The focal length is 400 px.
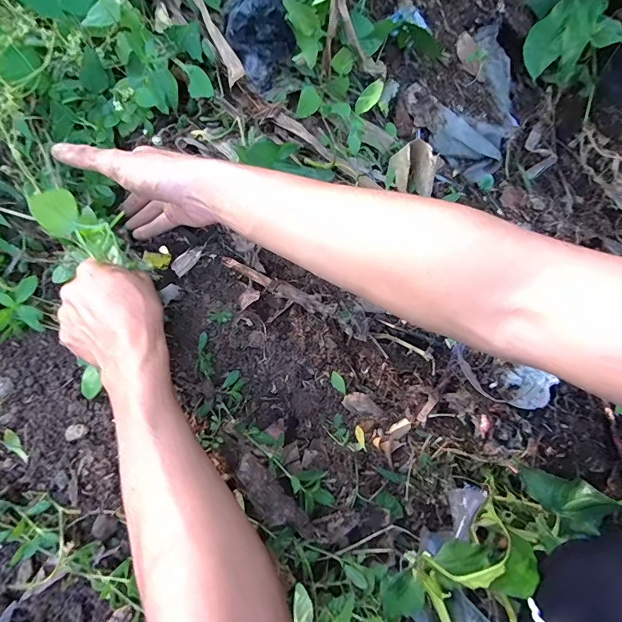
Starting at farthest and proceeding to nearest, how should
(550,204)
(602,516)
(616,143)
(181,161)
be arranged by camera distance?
1. (616,143)
2. (550,204)
3. (602,516)
4. (181,161)

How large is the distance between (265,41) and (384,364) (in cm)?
41.5

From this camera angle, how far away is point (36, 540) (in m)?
0.323

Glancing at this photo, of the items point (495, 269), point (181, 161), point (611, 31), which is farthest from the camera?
point (611, 31)

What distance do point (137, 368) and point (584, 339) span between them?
291mm

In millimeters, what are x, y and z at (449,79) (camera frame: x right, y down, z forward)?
(212, -355, 616)

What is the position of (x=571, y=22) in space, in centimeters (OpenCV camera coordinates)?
(39.2, -43.4, 60.6)

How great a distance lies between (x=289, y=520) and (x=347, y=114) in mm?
466

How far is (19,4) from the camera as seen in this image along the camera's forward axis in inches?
16.74

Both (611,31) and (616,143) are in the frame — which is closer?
(611,31)

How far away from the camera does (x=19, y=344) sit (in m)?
0.409

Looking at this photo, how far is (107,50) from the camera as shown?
0.499 metres

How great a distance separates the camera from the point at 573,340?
0.671 feet

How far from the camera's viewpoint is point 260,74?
0.521m

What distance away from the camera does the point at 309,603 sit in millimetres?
355

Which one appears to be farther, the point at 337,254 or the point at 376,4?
the point at 376,4

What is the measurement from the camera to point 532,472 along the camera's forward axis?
382 mm

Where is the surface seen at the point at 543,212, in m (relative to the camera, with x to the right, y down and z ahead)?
(0.384, -0.163, 0.664)

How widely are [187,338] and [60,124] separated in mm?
288

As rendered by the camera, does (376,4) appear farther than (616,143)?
No

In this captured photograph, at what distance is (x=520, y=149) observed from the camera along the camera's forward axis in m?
0.673

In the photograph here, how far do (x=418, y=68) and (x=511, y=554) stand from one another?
0.617 meters

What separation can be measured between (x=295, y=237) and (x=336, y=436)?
9.13 inches
